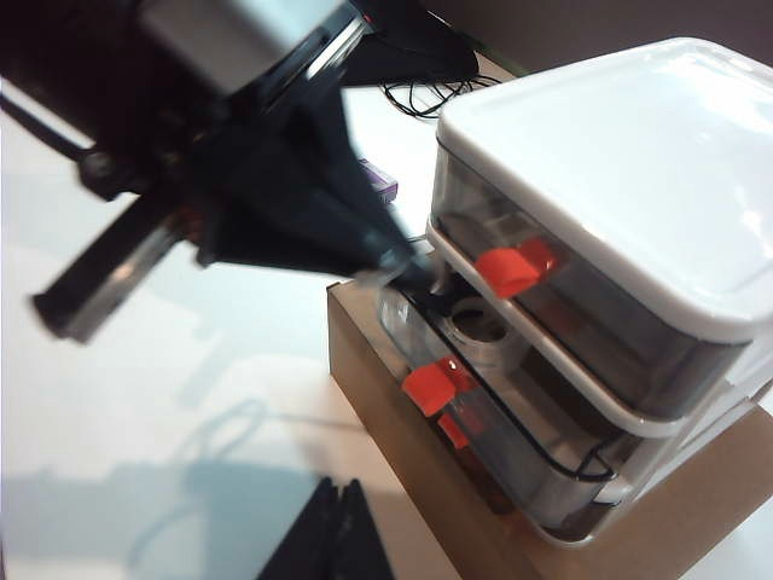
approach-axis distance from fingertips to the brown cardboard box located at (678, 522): 10 centimeters.
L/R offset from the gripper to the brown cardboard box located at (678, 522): Right 14 centimeters.
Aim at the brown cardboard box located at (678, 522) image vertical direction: Down.
